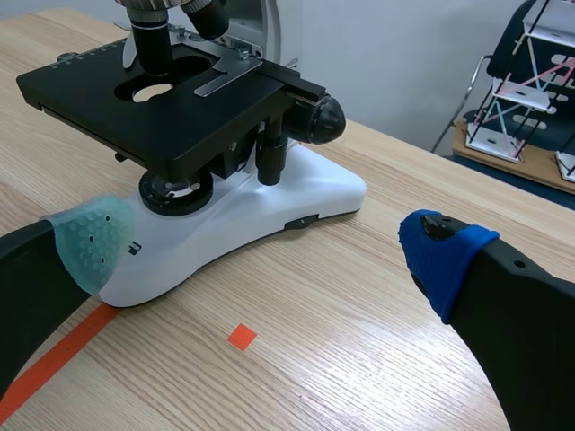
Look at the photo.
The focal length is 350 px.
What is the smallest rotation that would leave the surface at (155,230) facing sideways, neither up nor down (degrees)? 56
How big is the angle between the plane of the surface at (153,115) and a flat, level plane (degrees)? 3
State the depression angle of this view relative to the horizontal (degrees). 47
